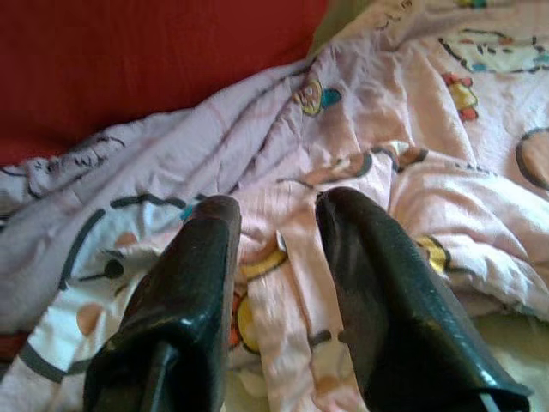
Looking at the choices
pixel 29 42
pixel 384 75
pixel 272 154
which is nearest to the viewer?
pixel 29 42

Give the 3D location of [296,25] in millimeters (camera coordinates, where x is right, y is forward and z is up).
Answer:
(40, 524, 275)

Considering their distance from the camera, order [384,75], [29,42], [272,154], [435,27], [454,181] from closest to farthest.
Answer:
1. [29,42]
2. [454,181]
3. [272,154]
4. [384,75]
5. [435,27]

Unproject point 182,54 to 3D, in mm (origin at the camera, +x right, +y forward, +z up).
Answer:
(-104, 399, 174)

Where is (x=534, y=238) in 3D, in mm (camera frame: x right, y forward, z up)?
(237, 303, -31)

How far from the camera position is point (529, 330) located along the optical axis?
0.329 m

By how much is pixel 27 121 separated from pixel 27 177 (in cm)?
5.6

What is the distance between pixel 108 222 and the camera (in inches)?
13.25

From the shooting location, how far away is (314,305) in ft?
0.941

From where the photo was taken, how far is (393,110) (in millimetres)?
513

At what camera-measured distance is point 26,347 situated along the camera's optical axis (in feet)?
0.888

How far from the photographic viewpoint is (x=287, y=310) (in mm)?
285

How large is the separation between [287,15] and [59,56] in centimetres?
31.2

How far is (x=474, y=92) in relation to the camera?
57.4cm

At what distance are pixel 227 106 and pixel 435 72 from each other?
1.232ft

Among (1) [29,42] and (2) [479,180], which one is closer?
(1) [29,42]

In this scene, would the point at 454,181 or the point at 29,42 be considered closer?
the point at 29,42

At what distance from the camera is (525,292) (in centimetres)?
29.0

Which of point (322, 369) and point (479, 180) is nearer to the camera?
point (322, 369)

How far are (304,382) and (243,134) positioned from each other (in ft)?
0.965

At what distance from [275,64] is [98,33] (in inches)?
12.55

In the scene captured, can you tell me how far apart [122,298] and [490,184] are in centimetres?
36.5

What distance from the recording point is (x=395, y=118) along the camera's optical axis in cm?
49.6
